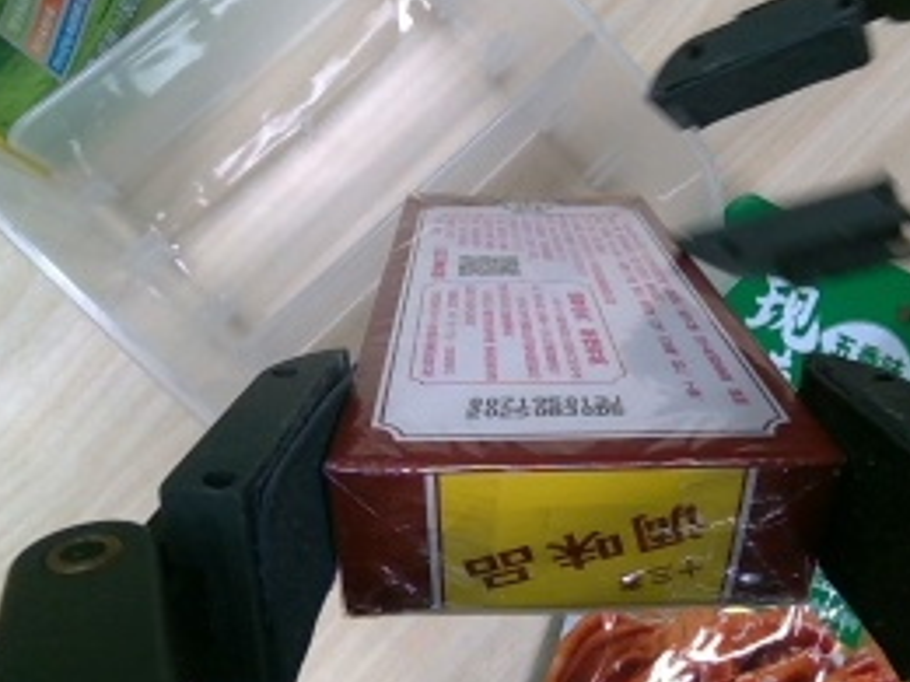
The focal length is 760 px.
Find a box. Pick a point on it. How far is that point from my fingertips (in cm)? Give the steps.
Where the fingertips would meet: pixel (593, 448), depth: about 11.2 cm
Box: pixel (582, 459), depth: about 8.1 cm
Forward = object depth - fingertip depth = 8.1 - 11.2 = -3.1 cm
Right of the fingertips: about -0.4 cm
Down from the fingertips: about -0.1 cm
Straight-line distance = sqrt(forward^2 + right^2 + down^2) = sqrt((-3.1)^2 + (-0.4)^2 + (-0.1)^2) = 3.1 cm
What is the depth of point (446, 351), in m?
0.10
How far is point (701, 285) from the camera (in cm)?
12.8
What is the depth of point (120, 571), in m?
0.07
